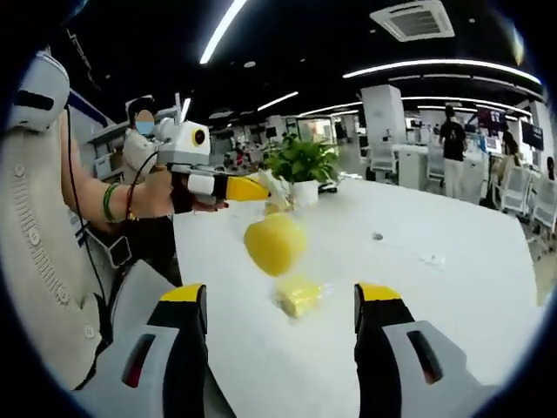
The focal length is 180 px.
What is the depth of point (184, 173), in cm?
21.0
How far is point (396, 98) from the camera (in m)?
4.15
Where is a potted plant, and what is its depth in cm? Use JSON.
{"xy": [306, 163], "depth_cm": 82.4}
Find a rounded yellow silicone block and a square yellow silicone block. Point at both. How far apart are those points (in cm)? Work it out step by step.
Rounded yellow silicone block: pixel (273, 239), depth ≈ 21.0 cm
Square yellow silicone block: pixel (298, 295), depth ≈ 35.6 cm
Difference in the image plane ≈ 15.9 cm
Depth difference = 35.6 - 21.0 = 14.6 cm
Straight-line distance = sqrt(difference in the image plane^2 + depth difference^2) = sqrt(15.9^2 + 14.6^2) = 21.6 cm
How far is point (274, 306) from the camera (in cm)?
38.3
